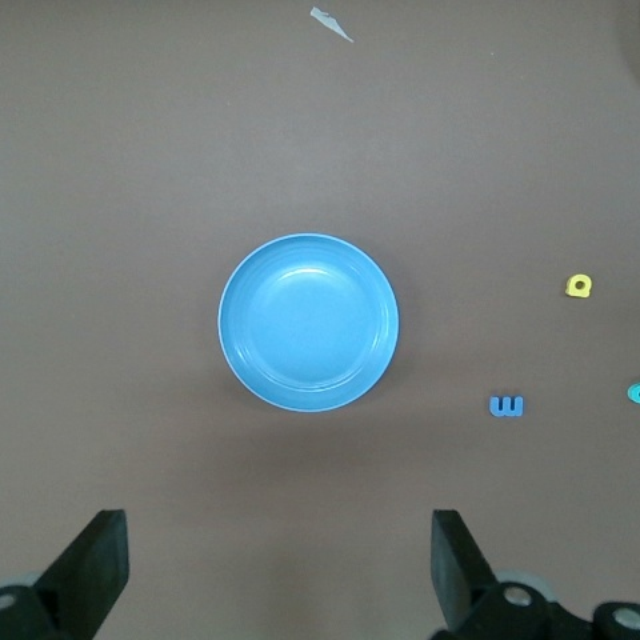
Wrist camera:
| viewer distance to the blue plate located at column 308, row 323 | 58.5 cm. |
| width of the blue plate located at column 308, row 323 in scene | 19.8 cm. |
